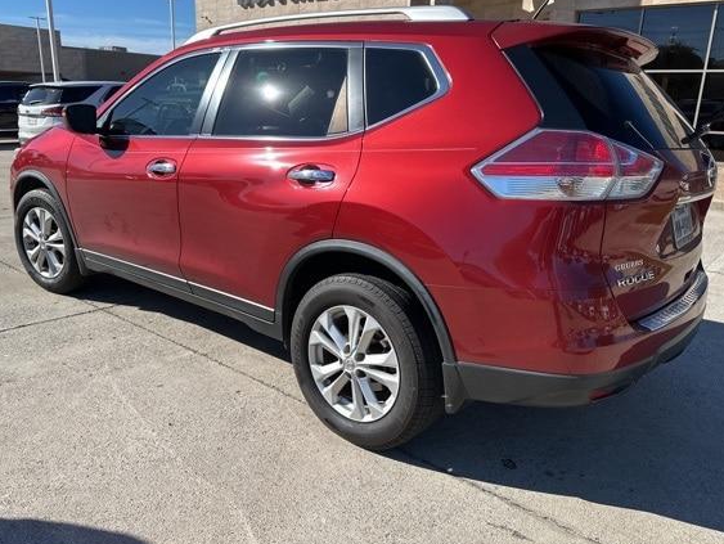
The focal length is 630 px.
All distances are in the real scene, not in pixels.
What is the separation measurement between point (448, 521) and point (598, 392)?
0.75 m

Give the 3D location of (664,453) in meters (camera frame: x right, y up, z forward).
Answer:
(1.41, -0.85, 2.91)

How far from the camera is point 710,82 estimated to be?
1419 centimetres

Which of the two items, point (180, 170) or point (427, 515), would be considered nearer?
point (427, 515)

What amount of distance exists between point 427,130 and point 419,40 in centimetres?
44

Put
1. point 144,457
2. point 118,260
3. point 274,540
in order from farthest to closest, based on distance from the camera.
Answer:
1. point 118,260
2. point 144,457
3. point 274,540

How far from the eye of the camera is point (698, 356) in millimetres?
3981

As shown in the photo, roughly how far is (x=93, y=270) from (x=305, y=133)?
2367 mm

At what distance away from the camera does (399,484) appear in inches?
103

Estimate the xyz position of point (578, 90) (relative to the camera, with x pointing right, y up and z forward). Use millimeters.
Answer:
(815, 684, 2362)

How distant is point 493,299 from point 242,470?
1.30 m

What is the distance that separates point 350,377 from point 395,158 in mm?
1006

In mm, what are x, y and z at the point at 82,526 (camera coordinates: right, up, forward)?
(-1028, -938, 2299)

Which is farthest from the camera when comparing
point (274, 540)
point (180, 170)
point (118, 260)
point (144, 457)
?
point (118, 260)

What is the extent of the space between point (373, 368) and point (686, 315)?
1352 mm

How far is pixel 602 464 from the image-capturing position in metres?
2.82

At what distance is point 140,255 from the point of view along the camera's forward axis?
3.87 metres

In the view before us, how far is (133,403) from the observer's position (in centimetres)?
319

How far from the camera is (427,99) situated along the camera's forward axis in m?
2.54

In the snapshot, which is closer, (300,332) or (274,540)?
(274,540)

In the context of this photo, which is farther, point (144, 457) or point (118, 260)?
point (118, 260)

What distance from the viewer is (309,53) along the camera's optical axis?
3034 mm

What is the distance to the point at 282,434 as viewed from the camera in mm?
2954
